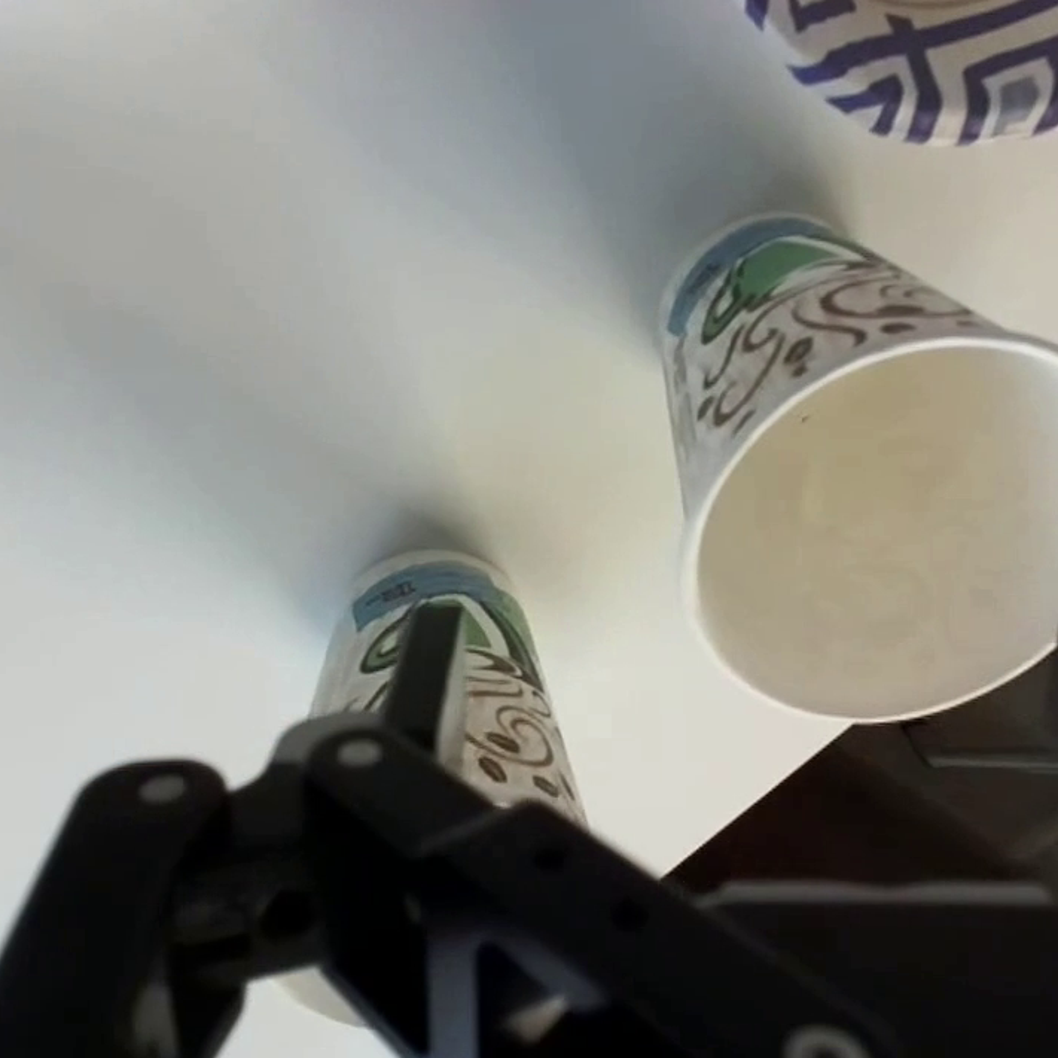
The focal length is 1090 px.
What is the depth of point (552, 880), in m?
0.089
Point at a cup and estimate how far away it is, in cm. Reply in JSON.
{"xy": [906, 448], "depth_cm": 27.2}
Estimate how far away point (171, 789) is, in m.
0.106
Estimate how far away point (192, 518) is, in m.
0.320
